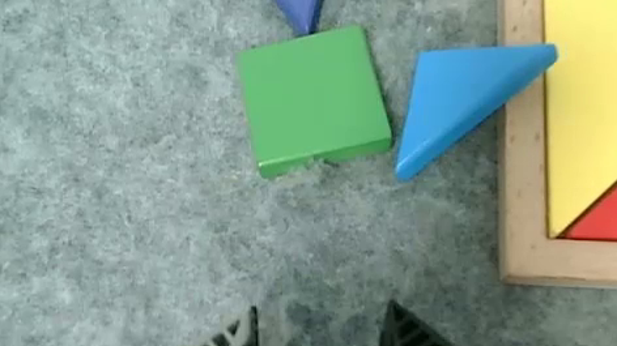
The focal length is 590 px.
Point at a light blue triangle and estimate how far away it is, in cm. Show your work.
Location: (463, 93)
Opposite edges: (426, 50), (483, 121)
Size in the image = √((483 − 426)² + (121 − 50)²) = 91 px
Real size ≈ 2.4 cm
Distance = focal length × real size / size in the image = 590 × 2.4 / 91 = 15.6 cm
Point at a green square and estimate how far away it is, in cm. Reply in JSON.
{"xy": [313, 98], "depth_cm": 15.4}
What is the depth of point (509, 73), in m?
0.144
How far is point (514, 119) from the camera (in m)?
0.149
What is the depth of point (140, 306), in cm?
15.7
